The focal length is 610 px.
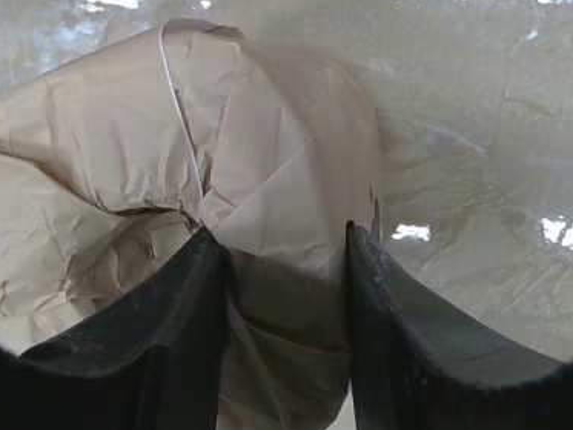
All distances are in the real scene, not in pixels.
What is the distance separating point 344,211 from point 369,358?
0.199 ft

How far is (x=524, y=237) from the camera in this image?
0.236 m

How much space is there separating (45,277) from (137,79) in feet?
0.170

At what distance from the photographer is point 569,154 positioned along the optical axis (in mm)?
224

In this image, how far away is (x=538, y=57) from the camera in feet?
0.720

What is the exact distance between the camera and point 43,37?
0.276 meters

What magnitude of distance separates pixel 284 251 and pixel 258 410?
39 millimetres

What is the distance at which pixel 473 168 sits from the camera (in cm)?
23.5

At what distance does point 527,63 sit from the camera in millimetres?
221

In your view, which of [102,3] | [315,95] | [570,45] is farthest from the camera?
[102,3]

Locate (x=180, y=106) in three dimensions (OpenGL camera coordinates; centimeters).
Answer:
(-2.2, 2.3, -12.6)

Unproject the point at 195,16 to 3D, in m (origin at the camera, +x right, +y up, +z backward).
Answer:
(-0.039, 0.085, -0.253)

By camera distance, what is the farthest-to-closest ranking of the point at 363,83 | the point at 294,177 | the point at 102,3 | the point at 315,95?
the point at 102,3 → the point at 363,83 → the point at 315,95 → the point at 294,177

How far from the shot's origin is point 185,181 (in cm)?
13.0

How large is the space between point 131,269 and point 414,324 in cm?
8.9

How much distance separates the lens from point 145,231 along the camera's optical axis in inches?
6.05

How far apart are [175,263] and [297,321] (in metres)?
0.033

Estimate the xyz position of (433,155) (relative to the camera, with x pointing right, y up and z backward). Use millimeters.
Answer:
(58, 24, -238)

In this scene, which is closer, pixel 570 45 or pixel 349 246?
pixel 349 246

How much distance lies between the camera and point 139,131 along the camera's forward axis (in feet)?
0.423

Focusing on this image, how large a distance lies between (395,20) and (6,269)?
0.542ft

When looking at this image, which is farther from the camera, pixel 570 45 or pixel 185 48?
pixel 570 45

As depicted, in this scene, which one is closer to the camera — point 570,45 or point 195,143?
point 195,143
